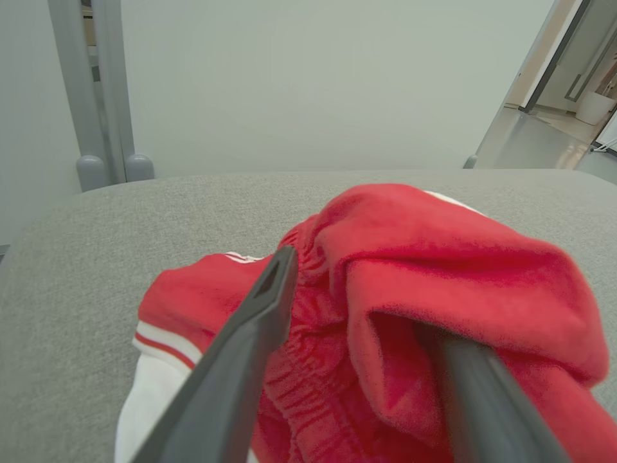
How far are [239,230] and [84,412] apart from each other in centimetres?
12.5

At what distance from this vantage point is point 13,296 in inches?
7.30

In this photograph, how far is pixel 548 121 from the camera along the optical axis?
302.7 cm

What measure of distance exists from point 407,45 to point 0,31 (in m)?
0.617

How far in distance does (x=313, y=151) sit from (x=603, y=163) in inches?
109.08

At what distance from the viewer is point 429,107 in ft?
2.373

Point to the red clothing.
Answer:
(441, 256)

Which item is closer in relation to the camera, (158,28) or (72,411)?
(72,411)

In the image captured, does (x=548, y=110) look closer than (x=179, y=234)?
No

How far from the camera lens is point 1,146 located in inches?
18.10

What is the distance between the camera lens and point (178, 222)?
0.734 ft

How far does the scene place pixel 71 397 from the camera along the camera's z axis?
0.455ft

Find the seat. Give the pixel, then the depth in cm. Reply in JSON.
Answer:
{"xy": [88, 256], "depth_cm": 19.9}

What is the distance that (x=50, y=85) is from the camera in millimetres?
440

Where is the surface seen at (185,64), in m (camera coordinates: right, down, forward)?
(-0.184, -0.251, 0.485)

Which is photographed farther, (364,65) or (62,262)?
(364,65)

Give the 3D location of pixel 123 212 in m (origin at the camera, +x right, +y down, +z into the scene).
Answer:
(-0.128, -0.013, 0.230)

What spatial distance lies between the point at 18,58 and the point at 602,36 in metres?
4.408

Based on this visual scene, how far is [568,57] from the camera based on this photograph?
277.7cm
